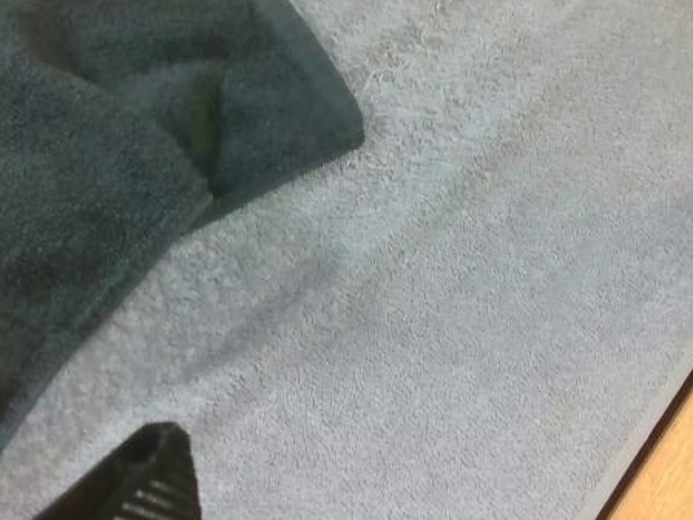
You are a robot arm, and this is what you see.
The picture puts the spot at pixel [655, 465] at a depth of 380 millimetres.
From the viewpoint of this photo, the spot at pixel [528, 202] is 411 millimetres away.
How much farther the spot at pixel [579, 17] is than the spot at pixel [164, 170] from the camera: 87 millimetres.
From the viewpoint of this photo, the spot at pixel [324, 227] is 382 millimetres away.
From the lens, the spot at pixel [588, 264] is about 407 millimetres away.
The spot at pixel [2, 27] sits 366 millimetres from the camera.
